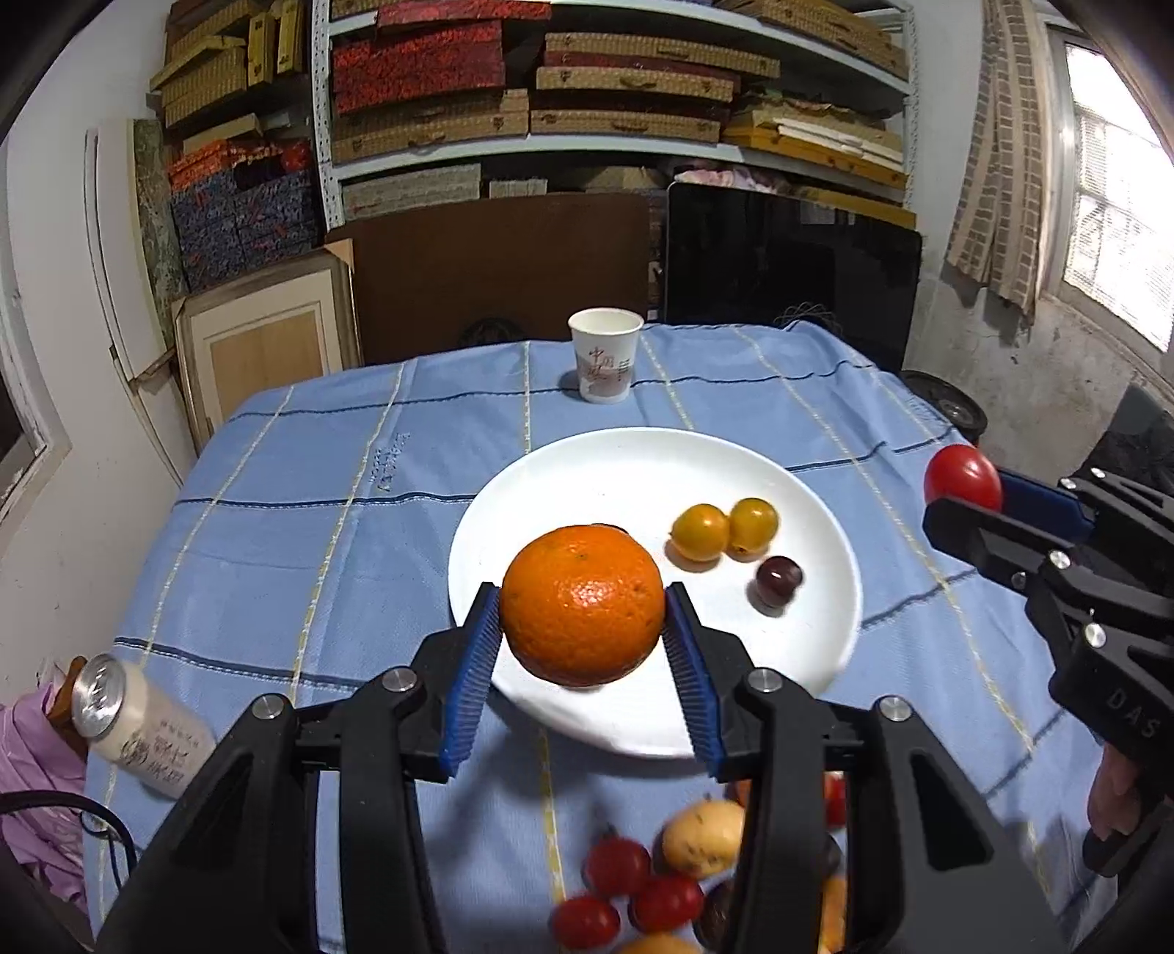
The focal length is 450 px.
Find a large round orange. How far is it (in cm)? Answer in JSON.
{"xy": [583, 606], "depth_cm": 10.3}
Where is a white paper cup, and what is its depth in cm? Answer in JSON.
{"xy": [604, 355], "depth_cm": 42.4}
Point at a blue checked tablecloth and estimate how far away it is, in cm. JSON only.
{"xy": [292, 515], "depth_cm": 33.5}
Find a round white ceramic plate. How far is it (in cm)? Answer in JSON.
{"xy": [822, 515], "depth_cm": 28.8}
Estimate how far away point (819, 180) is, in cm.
109.1
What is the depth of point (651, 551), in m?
0.304
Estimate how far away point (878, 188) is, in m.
1.057
